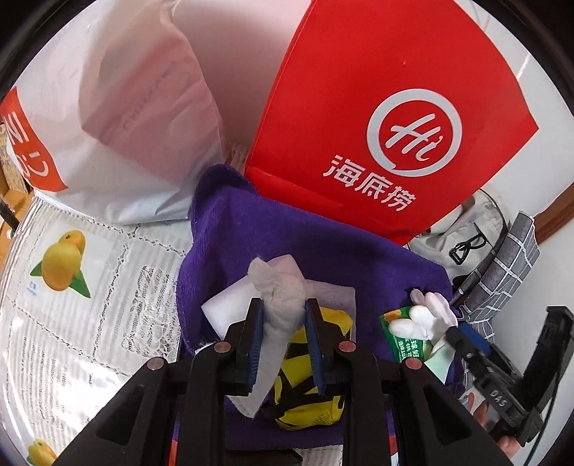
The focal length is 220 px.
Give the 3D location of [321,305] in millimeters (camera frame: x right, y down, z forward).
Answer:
(32, 48, 181)

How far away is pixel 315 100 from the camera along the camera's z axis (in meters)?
0.127

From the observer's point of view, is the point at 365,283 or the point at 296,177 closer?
the point at 296,177

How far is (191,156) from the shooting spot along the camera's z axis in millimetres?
151

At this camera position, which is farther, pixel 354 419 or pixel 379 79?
pixel 379 79

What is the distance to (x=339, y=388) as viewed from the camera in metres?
0.062

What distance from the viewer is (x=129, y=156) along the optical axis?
96mm

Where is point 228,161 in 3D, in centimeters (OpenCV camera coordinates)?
(-5.3, -8.3, 19.5)

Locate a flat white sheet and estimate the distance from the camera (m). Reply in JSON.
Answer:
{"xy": [221, 310], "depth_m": 0.137}

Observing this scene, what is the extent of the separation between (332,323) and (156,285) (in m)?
0.149

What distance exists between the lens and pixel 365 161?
16.5 cm

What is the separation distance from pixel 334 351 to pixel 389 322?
0.184 m

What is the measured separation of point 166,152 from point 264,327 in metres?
0.128

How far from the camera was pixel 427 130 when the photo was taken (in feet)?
0.407

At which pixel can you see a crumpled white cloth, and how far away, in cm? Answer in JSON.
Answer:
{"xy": [278, 287], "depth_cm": 12.4}

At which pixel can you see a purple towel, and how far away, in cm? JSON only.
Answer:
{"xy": [252, 229], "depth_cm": 20.1}

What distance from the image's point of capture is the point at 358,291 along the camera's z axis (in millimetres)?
235

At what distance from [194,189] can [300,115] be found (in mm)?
109

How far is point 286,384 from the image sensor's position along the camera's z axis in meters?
0.137

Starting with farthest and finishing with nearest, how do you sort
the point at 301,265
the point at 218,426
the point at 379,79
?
the point at 301,265
the point at 379,79
the point at 218,426
